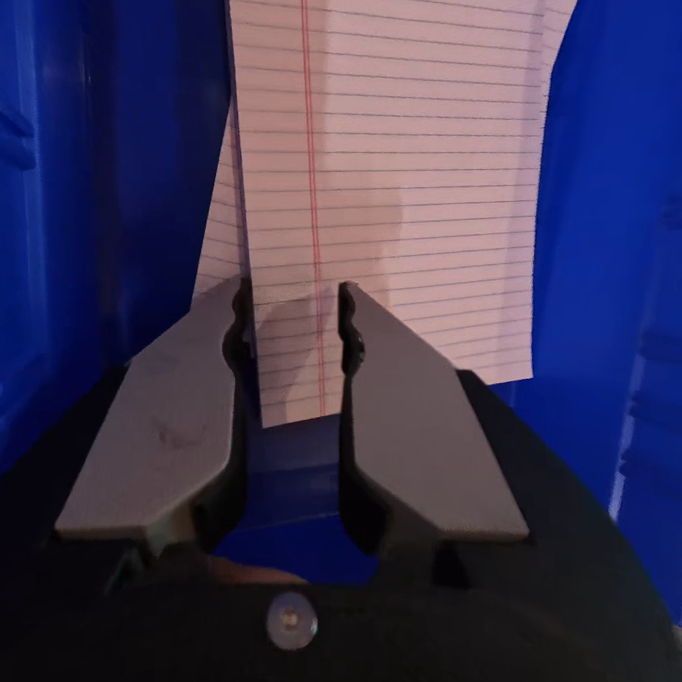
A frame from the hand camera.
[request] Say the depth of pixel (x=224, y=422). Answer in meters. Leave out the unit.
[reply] 0.079
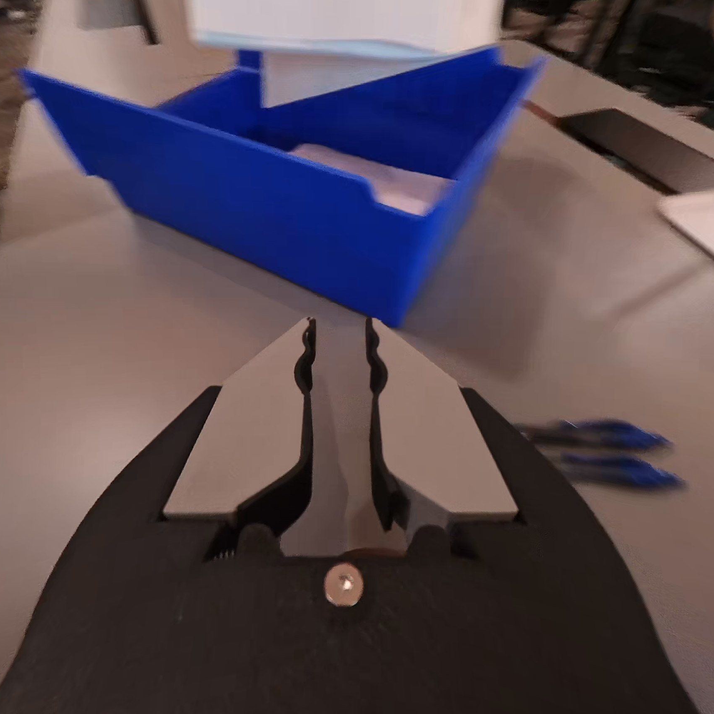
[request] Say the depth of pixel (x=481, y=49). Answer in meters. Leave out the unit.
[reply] 0.259
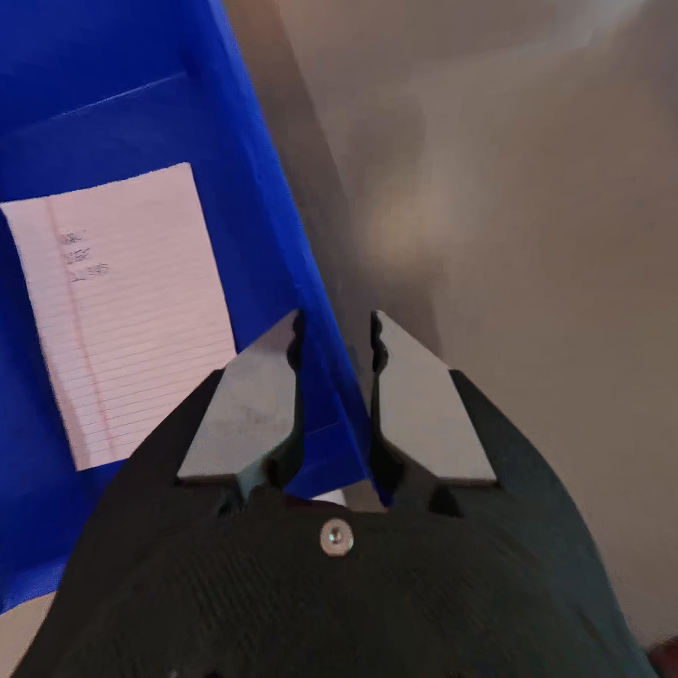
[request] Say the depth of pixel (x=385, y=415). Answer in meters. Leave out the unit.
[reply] 0.078
